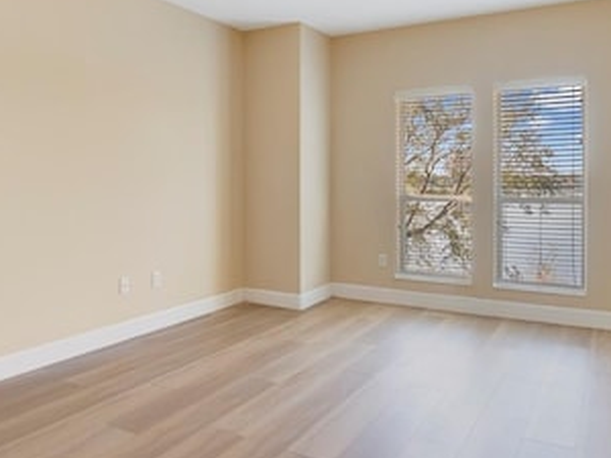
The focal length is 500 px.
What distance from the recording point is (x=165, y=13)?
13.5ft

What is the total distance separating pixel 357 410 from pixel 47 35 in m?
3.07

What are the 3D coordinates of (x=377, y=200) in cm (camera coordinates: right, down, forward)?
(76, -31, 496)

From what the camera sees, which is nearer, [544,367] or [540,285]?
[544,367]

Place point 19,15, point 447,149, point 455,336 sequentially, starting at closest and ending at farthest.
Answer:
point 19,15 < point 455,336 < point 447,149

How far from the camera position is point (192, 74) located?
442cm

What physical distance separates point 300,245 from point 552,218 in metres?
2.29

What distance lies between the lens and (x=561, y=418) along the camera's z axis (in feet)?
8.42

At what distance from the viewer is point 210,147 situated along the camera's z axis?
4.68 meters

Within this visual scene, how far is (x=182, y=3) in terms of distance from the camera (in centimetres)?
413

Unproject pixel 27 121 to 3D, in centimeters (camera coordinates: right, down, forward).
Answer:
(-175, -71, 330)

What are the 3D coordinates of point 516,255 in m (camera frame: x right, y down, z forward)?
(1.90, 0.22, 4.32)

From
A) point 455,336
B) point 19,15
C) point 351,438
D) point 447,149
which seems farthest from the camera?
point 447,149

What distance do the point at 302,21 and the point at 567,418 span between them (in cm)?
381

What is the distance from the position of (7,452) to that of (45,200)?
159 centimetres

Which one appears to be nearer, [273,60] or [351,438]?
[351,438]

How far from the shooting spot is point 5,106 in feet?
10.4

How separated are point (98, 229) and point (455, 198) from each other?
3050 mm

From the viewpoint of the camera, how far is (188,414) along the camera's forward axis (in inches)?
109

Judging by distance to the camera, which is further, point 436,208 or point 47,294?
point 436,208

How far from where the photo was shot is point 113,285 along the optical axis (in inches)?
155

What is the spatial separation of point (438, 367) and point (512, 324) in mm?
1230

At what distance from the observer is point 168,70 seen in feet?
13.8
